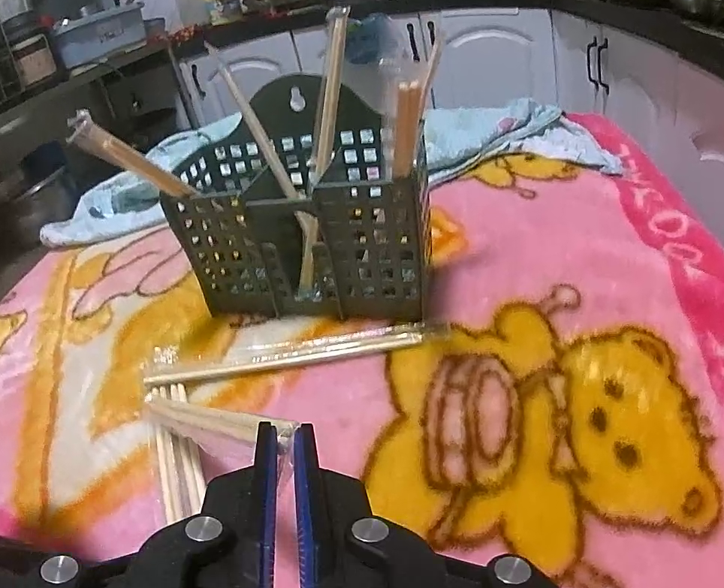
Taking depth into account, the spot at pixel (194, 366) and the spot at pixel (303, 352) are 79 mm apart.
The depth of the spot at pixel (194, 366) is 308 mm.
The camera sees the spot at pixel (1, 203) at a depth of 869 mm.
The straight-line distance between the spot at pixel (275, 57) and the spot at pixel (1, 203) is 967 mm.
The spot at pixel (275, 57) and the spot at pixel (424, 200) differ in depth, and the closer of them is the spot at pixel (424, 200).
Of the spot at pixel (448, 11) and the spot at pixel (303, 352), the lower depth value goes to the spot at pixel (303, 352).
The camera sees the spot at pixel (612, 143) at a depth of 532 mm.
